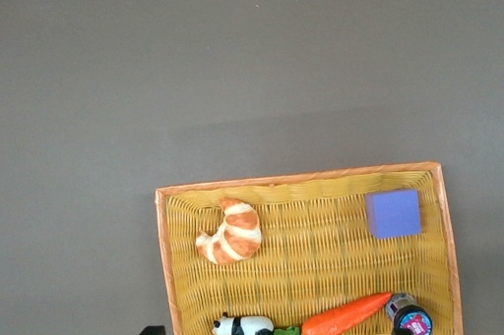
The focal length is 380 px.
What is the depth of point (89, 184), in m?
0.59
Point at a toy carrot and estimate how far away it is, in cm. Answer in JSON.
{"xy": [329, 324], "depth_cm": 55.2}
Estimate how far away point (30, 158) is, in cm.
59.0
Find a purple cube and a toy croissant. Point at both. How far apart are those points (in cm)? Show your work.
Purple cube: at (394, 209), depth: about 51.4 cm
Toy croissant: at (236, 239), depth: about 53.3 cm
Gap in the image plane: about 21.9 cm
Depth gap = 53.3 - 51.4 = 1.9 cm
Straight-line distance = sqrt(gap in the image plane^2 + depth gap^2) = sqrt(21.9^2 + 1.9^2) = 22.0 cm
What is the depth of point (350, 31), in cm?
57.7
